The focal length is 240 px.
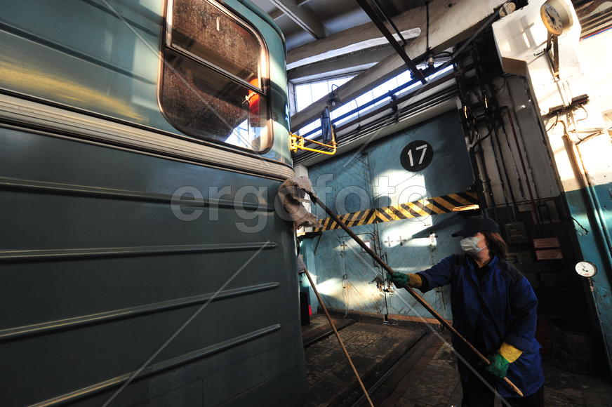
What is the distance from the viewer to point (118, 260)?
1080 millimetres

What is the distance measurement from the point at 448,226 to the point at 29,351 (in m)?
5.66

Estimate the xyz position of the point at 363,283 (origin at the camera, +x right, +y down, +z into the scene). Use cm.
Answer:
(150, 208, 623)

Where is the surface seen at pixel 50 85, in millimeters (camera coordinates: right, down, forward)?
(-1105, -512, 1031)

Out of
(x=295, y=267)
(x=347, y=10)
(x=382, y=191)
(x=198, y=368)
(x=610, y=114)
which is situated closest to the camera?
(x=198, y=368)

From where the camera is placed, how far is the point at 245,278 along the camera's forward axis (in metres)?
1.50

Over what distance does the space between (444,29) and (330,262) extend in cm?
578

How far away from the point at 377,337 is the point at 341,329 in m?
0.91

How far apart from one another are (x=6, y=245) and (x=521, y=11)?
17.7 ft

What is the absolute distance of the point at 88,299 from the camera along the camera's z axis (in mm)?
991

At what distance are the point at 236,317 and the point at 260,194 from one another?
31.4 inches

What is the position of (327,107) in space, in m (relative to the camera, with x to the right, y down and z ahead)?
(0.48, -2.16, 5.32)

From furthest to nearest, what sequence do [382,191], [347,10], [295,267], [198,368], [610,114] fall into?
[382,191], [347,10], [610,114], [295,267], [198,368]

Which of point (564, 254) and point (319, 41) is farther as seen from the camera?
point (319, 41)

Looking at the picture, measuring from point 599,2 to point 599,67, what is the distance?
86 centimetres

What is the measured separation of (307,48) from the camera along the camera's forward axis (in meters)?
5.53

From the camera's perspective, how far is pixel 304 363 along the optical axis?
1.71 m

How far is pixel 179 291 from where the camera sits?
1225mm

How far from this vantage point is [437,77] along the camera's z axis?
486 cm

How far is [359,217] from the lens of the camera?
6496 mm

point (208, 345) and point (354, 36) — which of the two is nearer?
point (208, 345)

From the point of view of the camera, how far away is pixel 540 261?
3574mm
